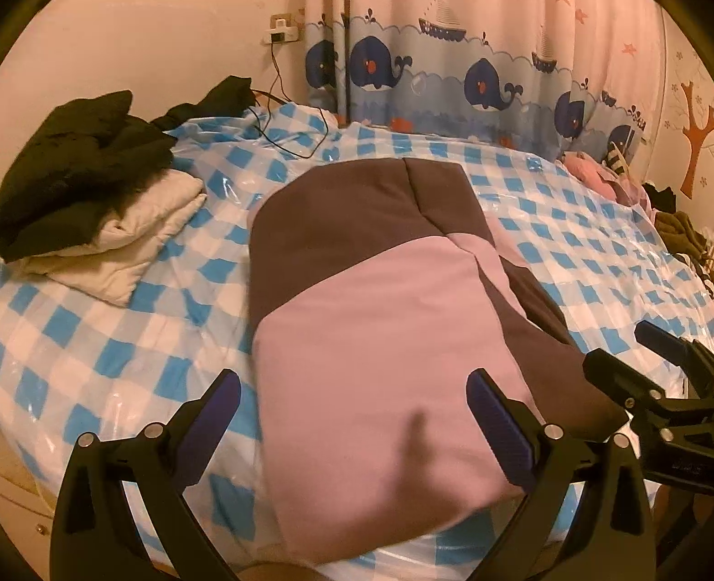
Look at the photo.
nearer of the spot at x=484, y=268 and the spot at x=126, y=166: the spot at x=484, y=268
the spot at x=377, y=359 depth value: 165 millimetres
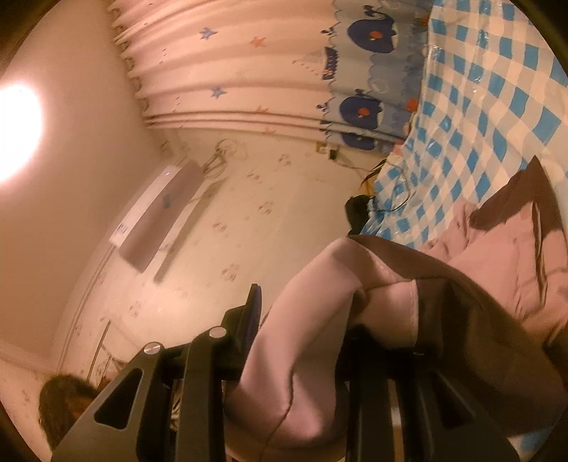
nearer of the bed @ x=455, y=160 and the spot at x=367, y=363: the spot at x=367, y=363
the spot at x=320, y=200 depth value: 1564 millimetres
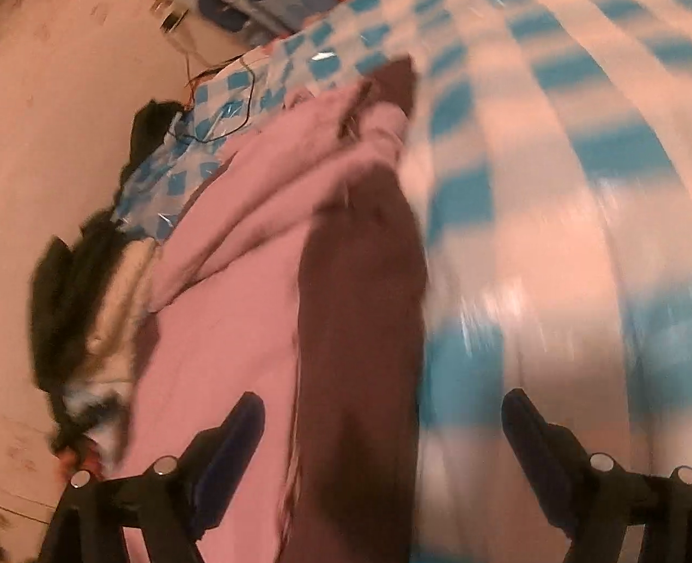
nearer of the spot at x=261, y=332 and the spot at x=448, y=412: the spot at x=448, y=412
the spot at x=401, y=271 depth value: 200 millimetres
